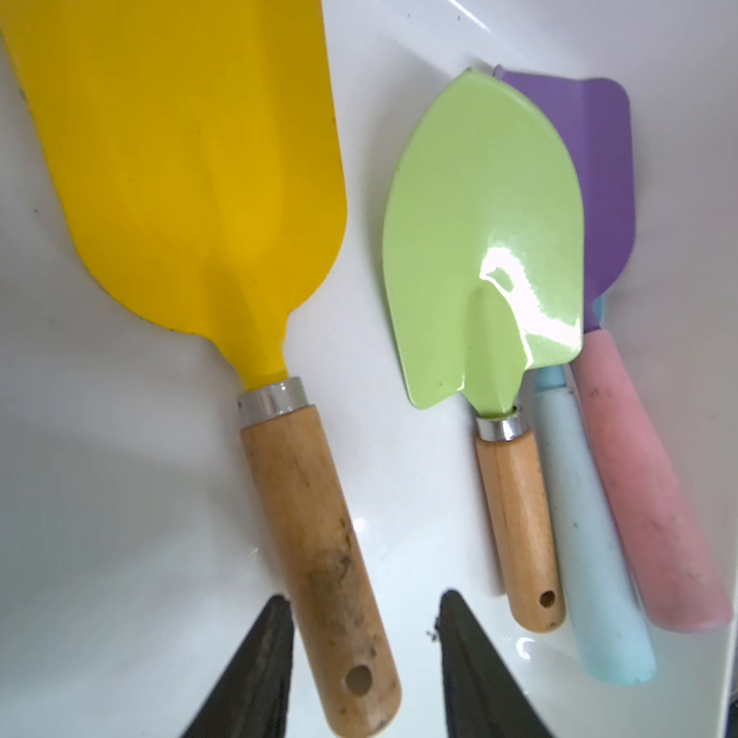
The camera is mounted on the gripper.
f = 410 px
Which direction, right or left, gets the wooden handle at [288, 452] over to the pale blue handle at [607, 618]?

Right

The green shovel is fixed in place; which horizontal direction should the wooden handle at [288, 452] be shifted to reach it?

Right

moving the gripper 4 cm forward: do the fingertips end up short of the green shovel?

Yes

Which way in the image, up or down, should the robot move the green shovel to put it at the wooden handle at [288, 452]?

Down

